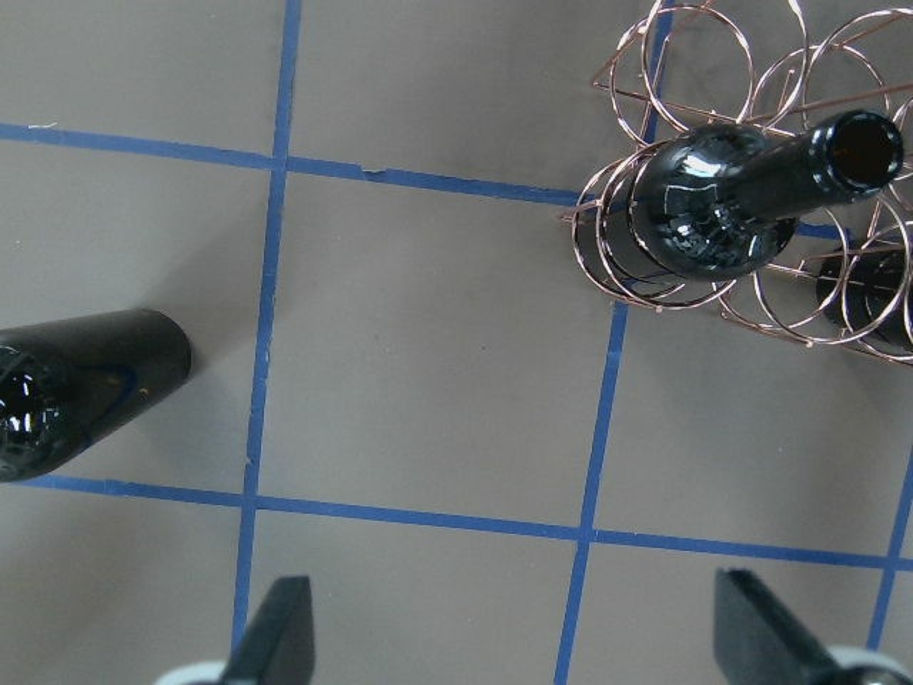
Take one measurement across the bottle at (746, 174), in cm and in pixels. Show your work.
Actual size: about 6.1 cm
Edges: (722, 124), (783, 247)
Size in pixels = sqrt((783 - 722)^2 + (247 - 124)^2) = 137 px
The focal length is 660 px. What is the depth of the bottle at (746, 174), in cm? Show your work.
Depth = focal length * actual size / size in pixels = 660 * 6.1 / 137 = 29.4 cm
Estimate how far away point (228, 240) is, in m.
0.446
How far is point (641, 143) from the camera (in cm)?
42.8
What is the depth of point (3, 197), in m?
0.437
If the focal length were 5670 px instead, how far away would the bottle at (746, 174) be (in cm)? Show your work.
Depth = focal length * actual size / size in pixels = 5670 * 6.1 / 137 = 252.5 cm
